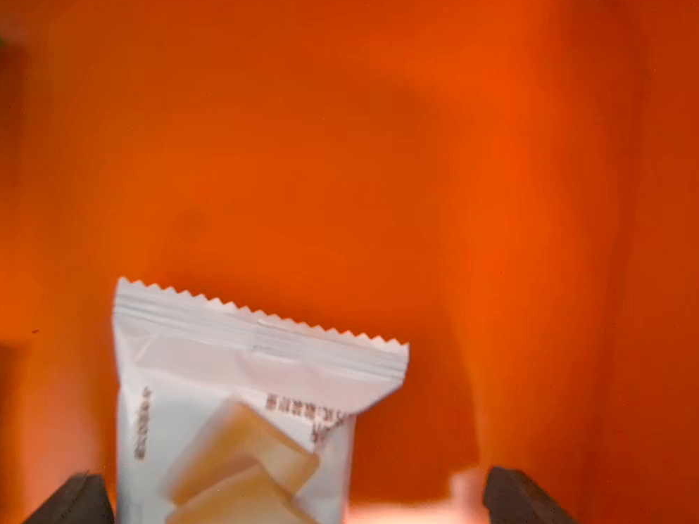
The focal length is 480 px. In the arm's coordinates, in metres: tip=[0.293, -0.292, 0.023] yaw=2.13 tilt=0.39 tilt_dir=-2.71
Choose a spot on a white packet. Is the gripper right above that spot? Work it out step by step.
White packet: at (244, 389)
Going straight down, the gripper lands at: (287, 491)
Error right in the picture ≈ -0.008 m
Error up in the picture ≈ 0.023 m
Picture right, in the arm's axes = (cos(yaw), sin(yaw)) = (cos(2.13), sin(2.13)) = (-0.531, 0.848)
Picture up, in the arm's axes = (-sin(yaw), cos(yaw)) = (-0.848, -0.531)
Move = error right × picture right + error up × picture up = -0.008 × (-0.531, 0.848) + 0.023 × (-0.848, -0.531) = (-0.015, -0.019) m
Target = tip + move = (0.293, -0.292) + (-0.015, -0.019) = (0.278, -0.311) m
Distance to move = √((-0.015)² + (-0.019)²) = 0.024 m
Lined up (within 0.02 m)? 0.024 ≥ 0.02, so no
